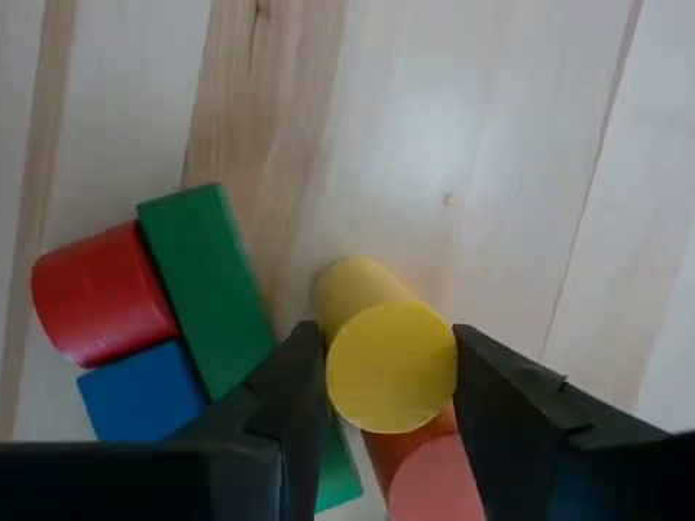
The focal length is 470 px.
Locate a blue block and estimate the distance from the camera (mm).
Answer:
[142, 394], 129 mm

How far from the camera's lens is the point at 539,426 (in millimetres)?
64

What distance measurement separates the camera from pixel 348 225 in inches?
5.97

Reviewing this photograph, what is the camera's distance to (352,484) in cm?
13.9

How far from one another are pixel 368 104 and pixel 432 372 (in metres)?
0.088

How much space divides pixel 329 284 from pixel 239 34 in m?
0.079

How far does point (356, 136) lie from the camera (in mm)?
148

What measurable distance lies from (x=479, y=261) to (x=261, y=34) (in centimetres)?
10.0

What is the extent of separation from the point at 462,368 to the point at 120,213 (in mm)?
109

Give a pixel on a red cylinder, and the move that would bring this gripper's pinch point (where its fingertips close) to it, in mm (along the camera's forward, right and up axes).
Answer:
[99, 290], offset (16, -77, 11)

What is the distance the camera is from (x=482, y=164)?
0.156 metres

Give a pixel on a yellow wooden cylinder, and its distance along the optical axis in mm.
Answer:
(390, 361), 97 mm

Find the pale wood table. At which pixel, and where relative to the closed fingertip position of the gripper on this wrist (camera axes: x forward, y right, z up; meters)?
(569, 172), offset (0.052, 0.067, 0.049)

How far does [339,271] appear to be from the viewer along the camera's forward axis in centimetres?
14.1

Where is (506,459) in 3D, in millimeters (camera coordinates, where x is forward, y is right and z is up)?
(75, 25, -32)

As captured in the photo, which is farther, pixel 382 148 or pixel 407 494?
pixel 382 148

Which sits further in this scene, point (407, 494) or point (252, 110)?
point (252, 110)

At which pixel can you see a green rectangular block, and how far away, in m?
[207, 282], 0.134 m

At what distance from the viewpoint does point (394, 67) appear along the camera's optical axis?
0.483 ft

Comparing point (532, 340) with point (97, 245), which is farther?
point (532, 340)

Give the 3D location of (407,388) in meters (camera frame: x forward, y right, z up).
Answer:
(0.098, 0.013, -0.027)

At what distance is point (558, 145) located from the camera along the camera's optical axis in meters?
0.159
